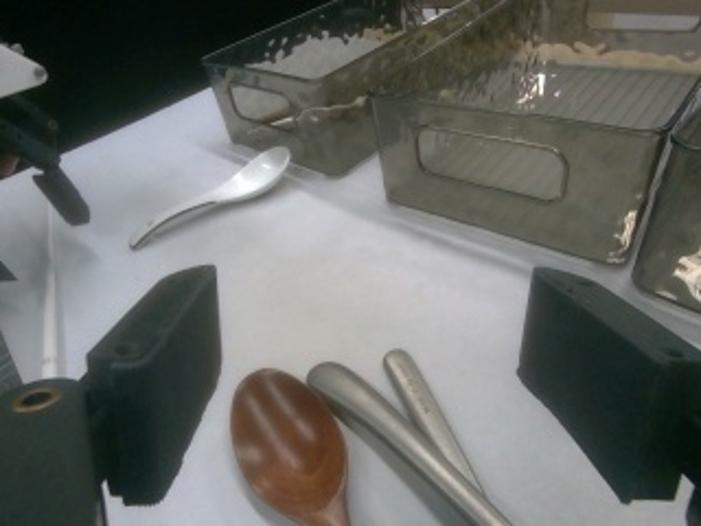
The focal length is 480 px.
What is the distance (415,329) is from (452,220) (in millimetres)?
89

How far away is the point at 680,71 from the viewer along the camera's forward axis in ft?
1.300

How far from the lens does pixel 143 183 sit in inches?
16.16

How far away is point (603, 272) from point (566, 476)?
4.45 inches

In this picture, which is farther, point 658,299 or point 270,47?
point 270,47

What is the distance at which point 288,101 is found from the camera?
344mm

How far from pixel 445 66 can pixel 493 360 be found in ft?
0.718

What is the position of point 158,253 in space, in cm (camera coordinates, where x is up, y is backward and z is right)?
(0.7, -32.5, -13.3)

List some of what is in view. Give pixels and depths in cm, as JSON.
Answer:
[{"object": "brown spoon", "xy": [290, 446], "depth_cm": 17.9}]

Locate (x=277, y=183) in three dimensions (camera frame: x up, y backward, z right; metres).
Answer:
(0.062, -0.370, -0.058)

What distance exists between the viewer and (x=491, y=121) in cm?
23.7

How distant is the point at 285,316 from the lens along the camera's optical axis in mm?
260

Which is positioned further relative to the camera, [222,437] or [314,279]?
[314,279]

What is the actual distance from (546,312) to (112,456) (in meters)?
0.078

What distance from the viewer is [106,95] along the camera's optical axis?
1.025 m

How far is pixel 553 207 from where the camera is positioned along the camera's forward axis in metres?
0.246

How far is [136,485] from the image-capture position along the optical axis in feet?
0.224

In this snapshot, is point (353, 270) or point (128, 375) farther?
point (353, 270)
